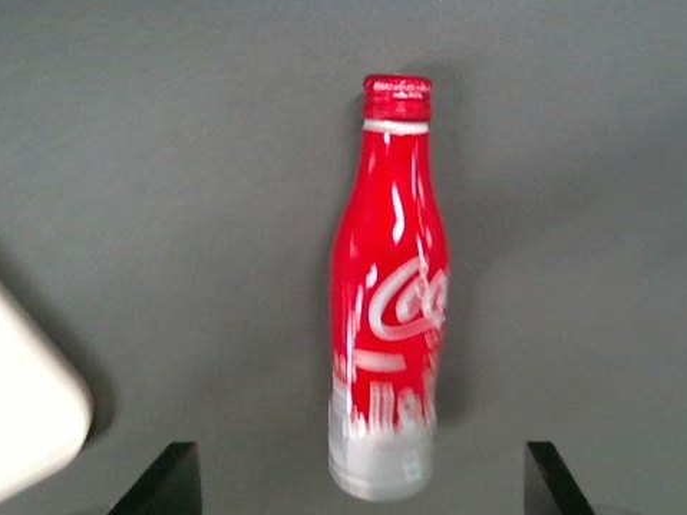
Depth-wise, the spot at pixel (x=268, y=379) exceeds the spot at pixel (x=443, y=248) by 55 millimetres.
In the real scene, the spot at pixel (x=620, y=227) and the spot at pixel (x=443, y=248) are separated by 96 millimetres, point to point.
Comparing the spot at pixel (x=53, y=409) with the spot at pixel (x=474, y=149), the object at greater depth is the spot at pixel (x=53, y=409).
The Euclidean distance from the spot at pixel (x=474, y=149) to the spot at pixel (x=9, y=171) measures 204 millimetres.
